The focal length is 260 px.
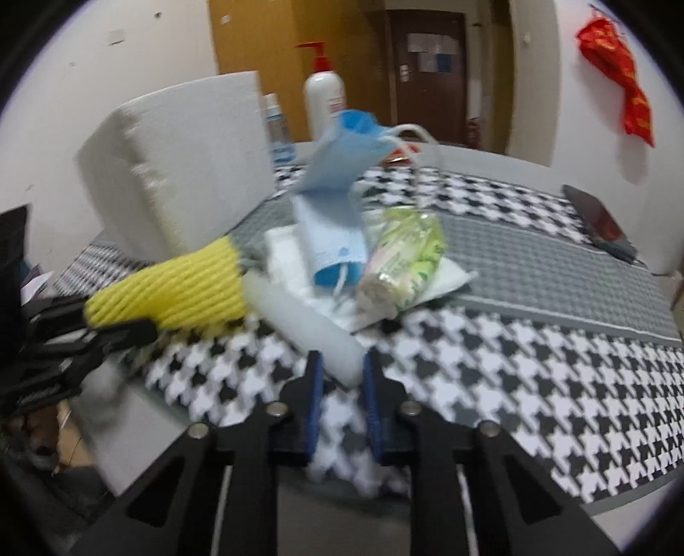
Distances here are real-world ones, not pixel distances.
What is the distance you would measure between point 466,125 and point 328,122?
3599 millimetres

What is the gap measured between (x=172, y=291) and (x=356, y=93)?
90.43 inches

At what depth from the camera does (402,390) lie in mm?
90

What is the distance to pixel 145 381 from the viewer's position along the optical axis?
5.09 inches

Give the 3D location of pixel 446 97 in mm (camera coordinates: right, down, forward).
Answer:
(1390, -2579, 2573)

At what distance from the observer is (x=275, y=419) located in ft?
0.237

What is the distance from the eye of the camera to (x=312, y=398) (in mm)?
86

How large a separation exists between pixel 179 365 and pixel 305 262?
106 millimetres

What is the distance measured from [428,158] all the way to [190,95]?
33.1 centimetres

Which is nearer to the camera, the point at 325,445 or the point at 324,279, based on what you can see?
the point at 325,445

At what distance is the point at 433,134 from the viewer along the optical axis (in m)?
3.031

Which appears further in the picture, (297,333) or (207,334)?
(207,334)

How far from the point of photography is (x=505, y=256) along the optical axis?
0.177m

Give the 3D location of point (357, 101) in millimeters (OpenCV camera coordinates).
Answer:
(127, -1591, 1780)

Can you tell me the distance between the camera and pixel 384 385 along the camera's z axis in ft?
0.304

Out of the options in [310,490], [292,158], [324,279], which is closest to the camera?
[310,490]

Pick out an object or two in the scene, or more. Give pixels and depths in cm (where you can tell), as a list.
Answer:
- white foam sheet (308,321): 12.9 cm
- small bottle (276,125): 35.8 cm
- pump bottle (326,93): 27.5 cm
- white cloth (445,279): 15.3 cm
- dark phone (599,222)

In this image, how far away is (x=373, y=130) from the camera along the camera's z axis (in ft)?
0.421
